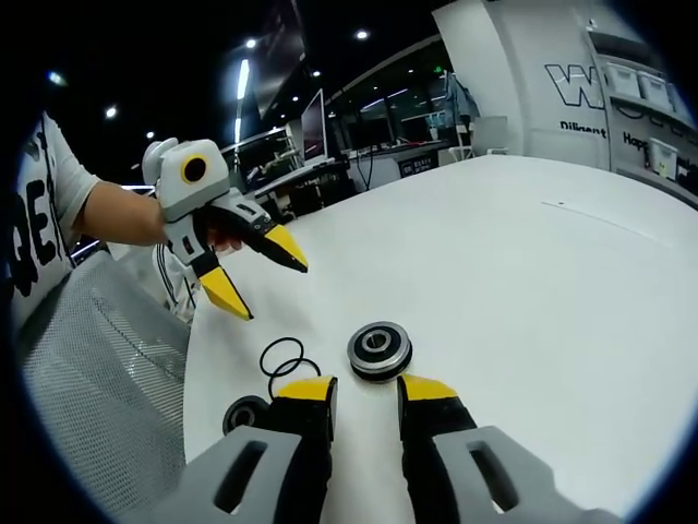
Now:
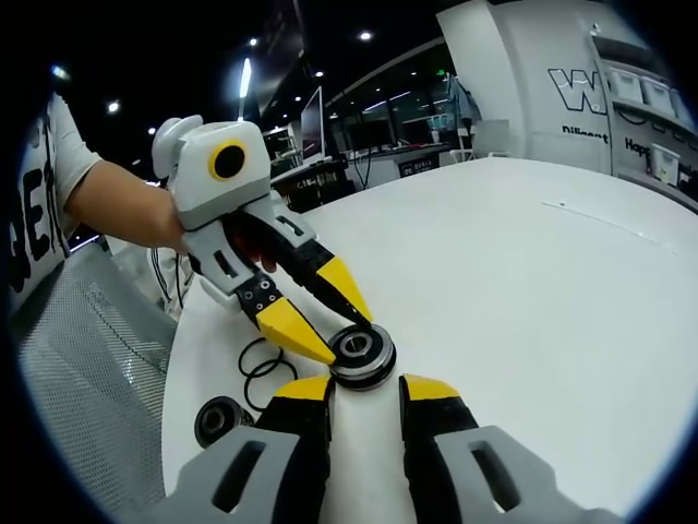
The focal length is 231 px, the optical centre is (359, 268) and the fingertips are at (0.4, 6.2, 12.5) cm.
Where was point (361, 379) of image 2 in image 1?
[381, 372]
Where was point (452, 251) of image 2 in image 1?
[455, 252]
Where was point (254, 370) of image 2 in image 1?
[276, 370]
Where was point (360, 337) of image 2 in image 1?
[379, 334]
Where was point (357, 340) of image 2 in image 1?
[376, 336]
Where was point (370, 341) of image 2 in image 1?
[389, 337]
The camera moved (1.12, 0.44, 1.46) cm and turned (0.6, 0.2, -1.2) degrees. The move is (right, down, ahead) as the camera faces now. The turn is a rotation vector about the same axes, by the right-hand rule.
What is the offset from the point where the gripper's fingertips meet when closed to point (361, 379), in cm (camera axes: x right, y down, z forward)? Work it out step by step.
Same point in image 1: (381, 372)
Lens distortion: too large to triangulate
Depth ≈ 11.7 cm
Right of the camera ≈ 0.1 cm
Down from the camera ≈ 6.1 cm
Offset = (right, down, depth) − fingertips = (0.1, 6.1, 11.7) − (0.4, 6.2, 12.5) = (-0.3, -0.1, -0.8) cm
Between the fingers? yes
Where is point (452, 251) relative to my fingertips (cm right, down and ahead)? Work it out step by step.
Same point in image 1: (455, 252)
Lens distortion: small
Corrected for the turn = (455, 252) rotated by (-0.6, -0.2, 1.2) degrees = (454, 256)
Parallax in y = 256 − 251 = 5 px, too small to triangulate
Depth ≈ 23.4 cm
Right of the camera ≈ 10.0 cm
Down from the camera ≈ -1.9 cm
Offset = (right, down, depth) − fingertips = (10.0, -1.9, 23.4) − (0.4, 6.2, 12.5) = (9.6, -8.1, 10.9) cm
Between the fingers? no
